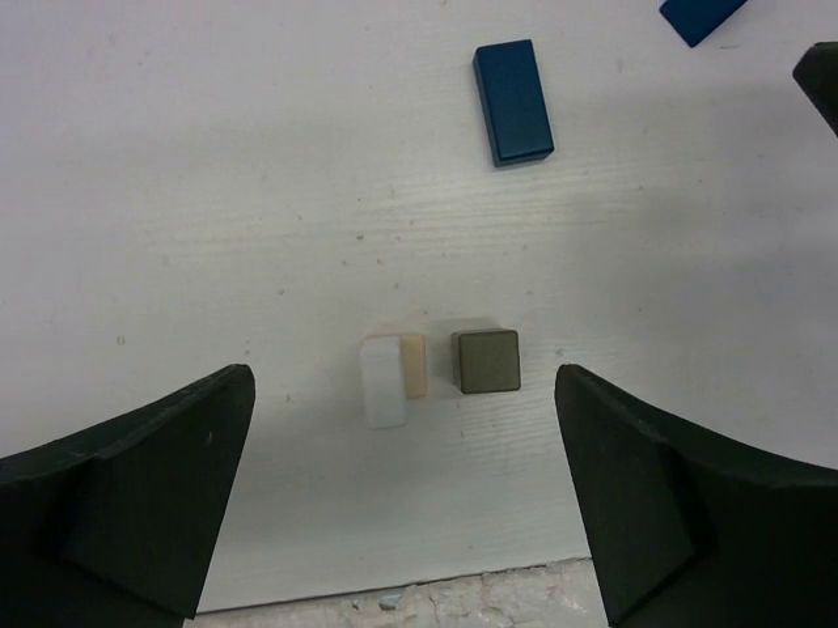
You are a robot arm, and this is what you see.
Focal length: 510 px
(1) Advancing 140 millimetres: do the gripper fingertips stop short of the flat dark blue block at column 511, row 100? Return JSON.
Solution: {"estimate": true}
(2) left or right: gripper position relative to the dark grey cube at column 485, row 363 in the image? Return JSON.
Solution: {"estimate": "left"}
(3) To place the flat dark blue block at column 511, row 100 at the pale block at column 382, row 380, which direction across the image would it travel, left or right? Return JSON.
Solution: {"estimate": "left"}
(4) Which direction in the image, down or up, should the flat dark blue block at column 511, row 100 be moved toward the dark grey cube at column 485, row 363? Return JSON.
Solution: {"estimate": "down"}
